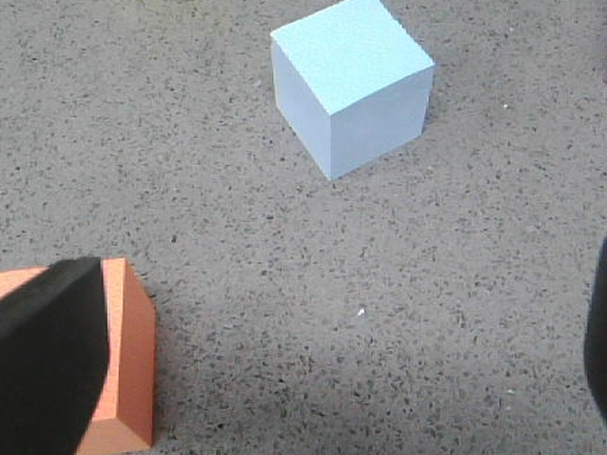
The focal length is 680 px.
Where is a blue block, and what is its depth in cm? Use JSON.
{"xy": [353, 80], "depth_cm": 32.0}
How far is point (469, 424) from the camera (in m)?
0.29
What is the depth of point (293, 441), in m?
0.29
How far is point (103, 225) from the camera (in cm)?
34.2
